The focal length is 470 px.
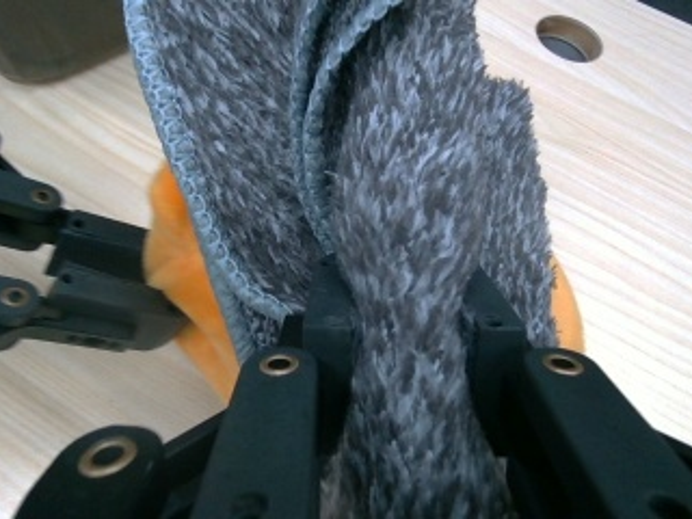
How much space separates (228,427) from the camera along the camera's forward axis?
0.190 ft

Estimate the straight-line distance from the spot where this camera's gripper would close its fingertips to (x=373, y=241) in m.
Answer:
0.032

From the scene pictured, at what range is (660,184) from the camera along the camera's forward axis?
0.912 ft

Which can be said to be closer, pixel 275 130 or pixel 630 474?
pixel 630 474

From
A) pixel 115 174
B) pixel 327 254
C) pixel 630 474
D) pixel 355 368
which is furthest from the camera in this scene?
pixel 115 174

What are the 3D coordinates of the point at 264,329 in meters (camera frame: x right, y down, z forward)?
(-0.017, 0.015, 0.097)

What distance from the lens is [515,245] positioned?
110mm

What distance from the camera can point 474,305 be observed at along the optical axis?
80mm

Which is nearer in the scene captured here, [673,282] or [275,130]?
[275,130]

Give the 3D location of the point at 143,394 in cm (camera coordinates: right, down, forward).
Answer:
(-8.2, 5.5, 19.1)

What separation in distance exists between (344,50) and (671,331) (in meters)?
0.230

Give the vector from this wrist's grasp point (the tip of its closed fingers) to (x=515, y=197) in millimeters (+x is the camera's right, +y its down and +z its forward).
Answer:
(32, -22, 4)

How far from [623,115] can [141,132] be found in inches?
11.62

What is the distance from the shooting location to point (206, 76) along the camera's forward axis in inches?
4.39

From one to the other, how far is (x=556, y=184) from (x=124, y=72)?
0.256m

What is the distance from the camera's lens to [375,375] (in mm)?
75

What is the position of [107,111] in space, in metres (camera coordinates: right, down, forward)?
(-0.129, -0.080, 0.254)

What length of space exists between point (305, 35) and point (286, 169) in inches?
1.12

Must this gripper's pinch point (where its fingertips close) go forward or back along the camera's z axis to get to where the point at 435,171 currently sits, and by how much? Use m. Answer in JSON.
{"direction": "back", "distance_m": 0.029}

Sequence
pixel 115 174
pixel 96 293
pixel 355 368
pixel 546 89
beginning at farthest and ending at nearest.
pixel 546 89
pixel 115 174
pixel 96 293
pixel 355 368

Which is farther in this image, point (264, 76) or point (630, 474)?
point (264, 76)

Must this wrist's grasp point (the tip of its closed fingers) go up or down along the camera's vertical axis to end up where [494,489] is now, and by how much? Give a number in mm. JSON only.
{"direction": "down", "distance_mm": 28}

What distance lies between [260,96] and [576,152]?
0.235 metres

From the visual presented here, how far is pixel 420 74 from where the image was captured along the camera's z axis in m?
0.089

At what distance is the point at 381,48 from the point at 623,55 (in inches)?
12.79

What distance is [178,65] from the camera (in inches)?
4.39

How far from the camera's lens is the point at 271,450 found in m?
0.054
